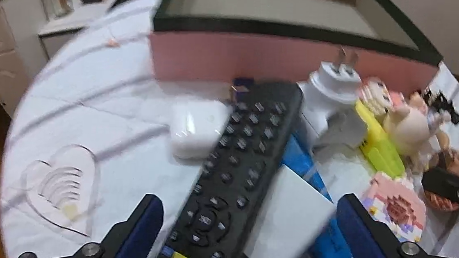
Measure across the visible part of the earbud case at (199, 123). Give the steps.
Actual size ~ 3.9 cm
Edge pixels: (199, 101), (199, 158)
Apparent size = 158 - 101 = 57 px
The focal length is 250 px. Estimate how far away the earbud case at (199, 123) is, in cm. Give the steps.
Distance = focal length * actual size / apparent size = 250 * 3.9 / 57 = 17.1 cm
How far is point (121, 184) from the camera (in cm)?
14.1
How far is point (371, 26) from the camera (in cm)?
32.1
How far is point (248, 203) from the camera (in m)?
0.114
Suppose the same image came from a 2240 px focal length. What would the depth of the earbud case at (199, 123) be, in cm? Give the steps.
Distance = focal length * actual size / apparent size = 2240 * 3.9 / 57 = 153.3 cm
